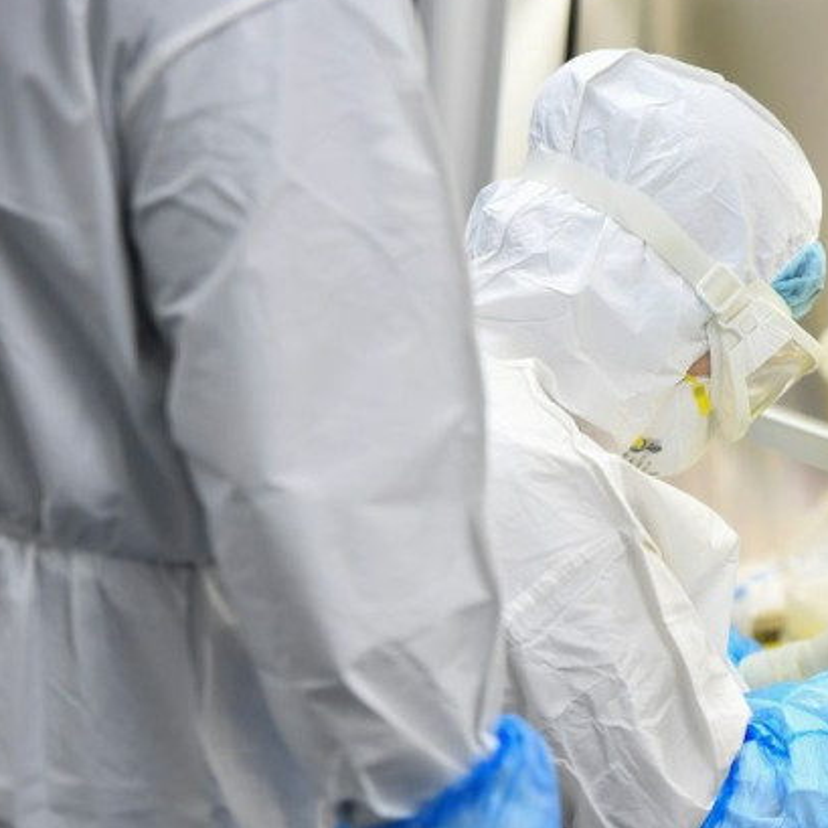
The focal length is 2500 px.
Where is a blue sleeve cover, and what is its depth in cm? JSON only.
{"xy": [822, 790], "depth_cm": 190.0}
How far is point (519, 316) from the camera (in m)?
1.946
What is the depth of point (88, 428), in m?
1.525
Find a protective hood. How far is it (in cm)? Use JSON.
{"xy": [612, 270], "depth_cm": 192.6}
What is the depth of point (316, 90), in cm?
145.7
